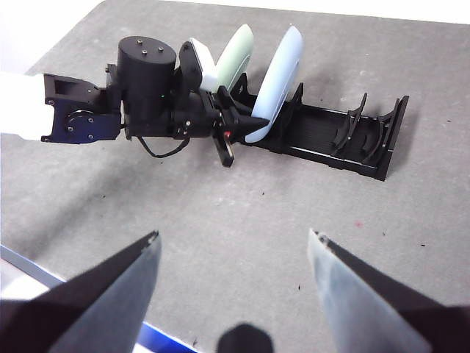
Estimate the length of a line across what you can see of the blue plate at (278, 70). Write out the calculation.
Physical span ≈ 17.9 cm
Edge pixels: (254, 142), (298, 29)
Span in pixels = sqrt((298 - 254)^2 + (142 - 29)^2) = 121 px
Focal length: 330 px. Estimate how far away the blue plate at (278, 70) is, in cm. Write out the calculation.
Distance from the camera = focal length * physical span / span in pixels = 330 * 17.9 / 121 = 48.8 cm
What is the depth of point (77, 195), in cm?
62.9
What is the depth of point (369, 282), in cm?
9.1
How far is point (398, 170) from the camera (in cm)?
54.2
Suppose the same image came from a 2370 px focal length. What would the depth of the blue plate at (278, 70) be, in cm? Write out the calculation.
Distance from the camera = focal length * physical span / span in pixels = 2370 * 17.9 / 121 = 350.6 cm
